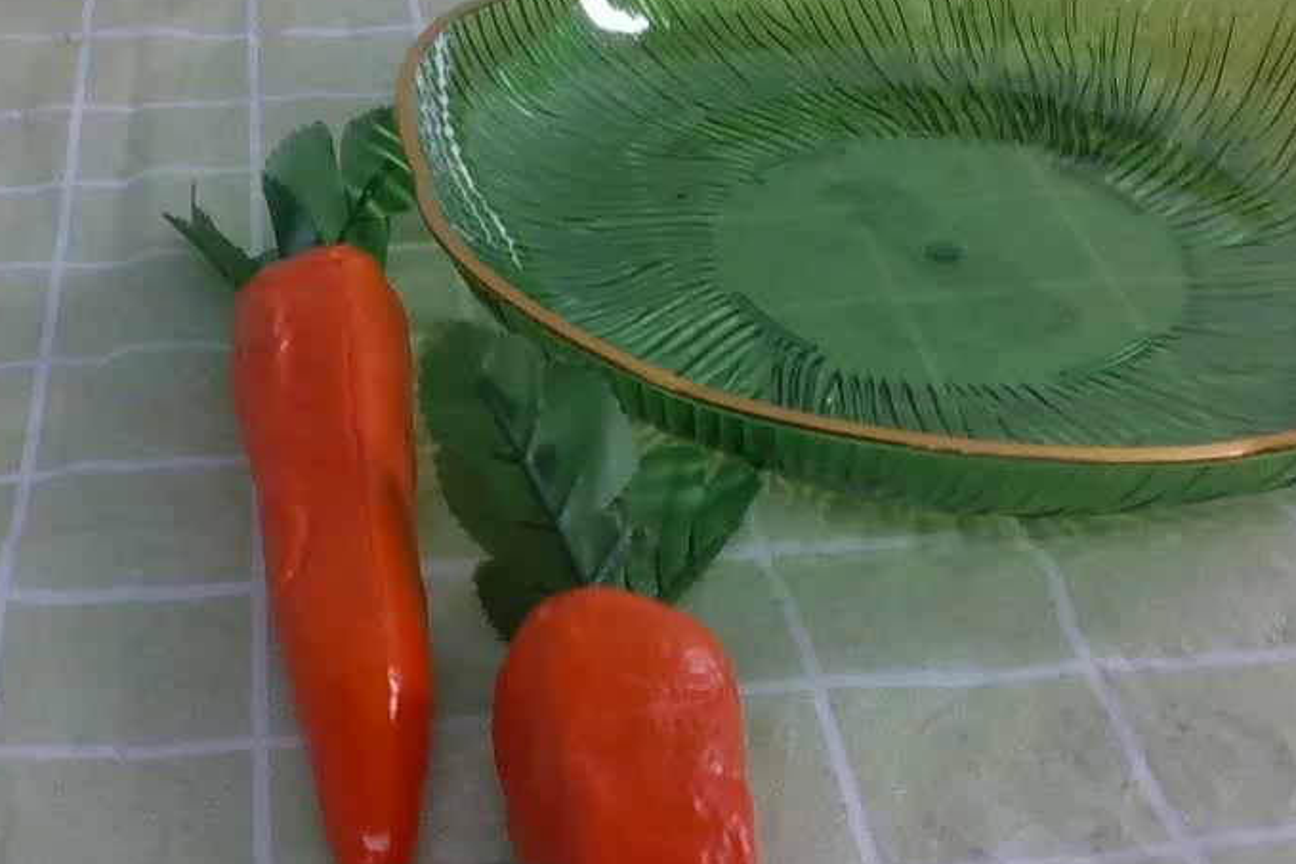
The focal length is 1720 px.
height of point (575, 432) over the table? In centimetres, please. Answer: Approx. 3.5 cm.
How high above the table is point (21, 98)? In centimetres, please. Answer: Approx. 0.0 cm.
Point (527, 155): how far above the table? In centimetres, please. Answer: Approx. 1.5 cm.
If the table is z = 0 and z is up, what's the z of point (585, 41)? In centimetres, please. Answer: Approx. 2.6 cm.
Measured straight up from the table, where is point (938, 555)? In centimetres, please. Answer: Approx. 0.0 cm.
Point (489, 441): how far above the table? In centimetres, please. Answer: Approx. 3.5 cm.
